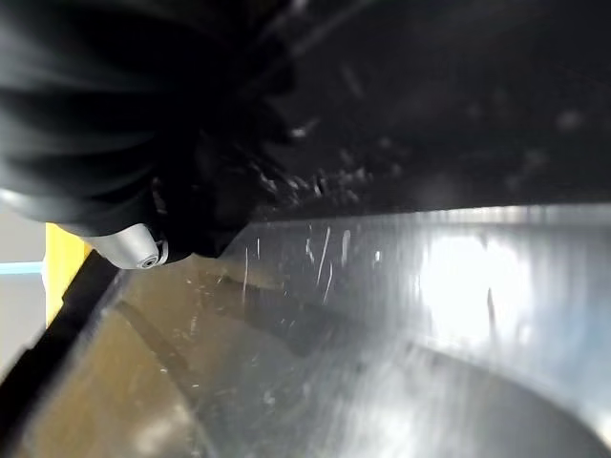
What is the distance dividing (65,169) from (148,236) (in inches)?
1.31

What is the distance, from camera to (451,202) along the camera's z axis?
0.060m

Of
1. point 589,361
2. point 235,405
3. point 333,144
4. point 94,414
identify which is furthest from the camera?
point 94,414

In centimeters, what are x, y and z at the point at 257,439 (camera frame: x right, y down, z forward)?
(-0.9, 5.2, 8.0)

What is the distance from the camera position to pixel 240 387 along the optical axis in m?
0.088

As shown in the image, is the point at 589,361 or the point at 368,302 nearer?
the point at 589,361

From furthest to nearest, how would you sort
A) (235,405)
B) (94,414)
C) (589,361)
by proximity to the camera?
(94,414) > (235,405) > (589,361)

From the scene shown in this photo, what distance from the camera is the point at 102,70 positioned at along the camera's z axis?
4.9cm

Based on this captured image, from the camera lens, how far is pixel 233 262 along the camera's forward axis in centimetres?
10.7

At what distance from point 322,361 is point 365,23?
0.076m

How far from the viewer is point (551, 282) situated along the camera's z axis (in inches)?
1.90

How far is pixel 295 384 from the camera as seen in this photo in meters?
0.078

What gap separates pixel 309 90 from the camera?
6.0 centimetres

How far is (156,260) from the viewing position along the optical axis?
0.332 feet

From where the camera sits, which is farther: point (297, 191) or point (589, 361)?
point (297, 191)

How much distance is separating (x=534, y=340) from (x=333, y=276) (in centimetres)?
4.1

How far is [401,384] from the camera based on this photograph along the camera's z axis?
0.207 feet

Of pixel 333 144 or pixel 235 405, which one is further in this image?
pixel 235 405

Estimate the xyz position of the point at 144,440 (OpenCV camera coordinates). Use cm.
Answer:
(-4.9, 6.6, 10.2)

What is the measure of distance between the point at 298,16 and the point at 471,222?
0.057 m

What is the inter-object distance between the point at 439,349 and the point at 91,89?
8.1 cm

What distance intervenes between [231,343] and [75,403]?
0.094 metres

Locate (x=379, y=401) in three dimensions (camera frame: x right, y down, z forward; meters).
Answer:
(0.019, 0.034, 0.064)
